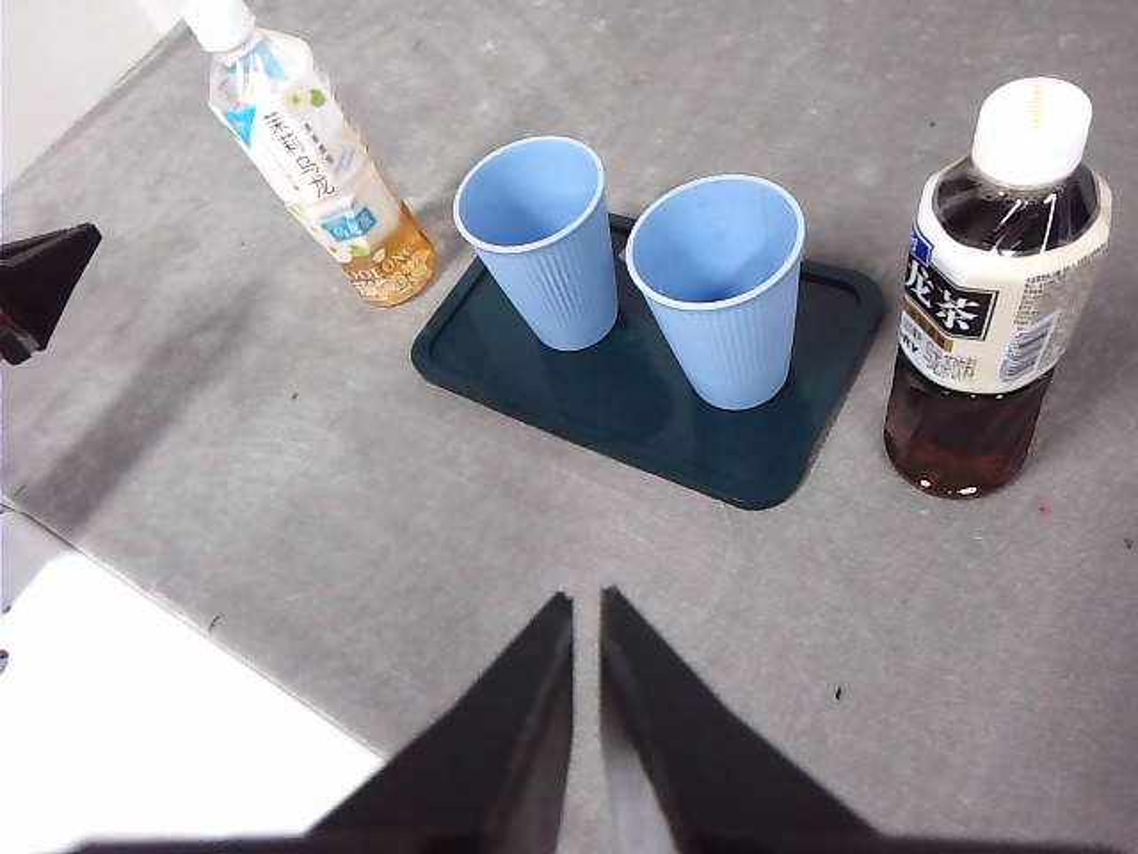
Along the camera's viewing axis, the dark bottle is 26.8 cm out.
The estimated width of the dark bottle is 6.5 cm.
